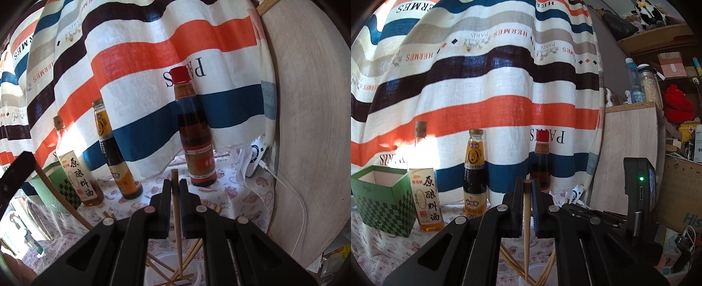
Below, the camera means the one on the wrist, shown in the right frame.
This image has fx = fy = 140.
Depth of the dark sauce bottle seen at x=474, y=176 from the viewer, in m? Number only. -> 0.279
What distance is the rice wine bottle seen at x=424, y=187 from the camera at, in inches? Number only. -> 8.4
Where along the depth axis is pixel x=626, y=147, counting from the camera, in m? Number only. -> 0.280
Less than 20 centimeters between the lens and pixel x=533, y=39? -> no
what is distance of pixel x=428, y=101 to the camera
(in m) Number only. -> 0.236
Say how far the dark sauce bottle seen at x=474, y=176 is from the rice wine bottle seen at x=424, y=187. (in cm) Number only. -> 11.9
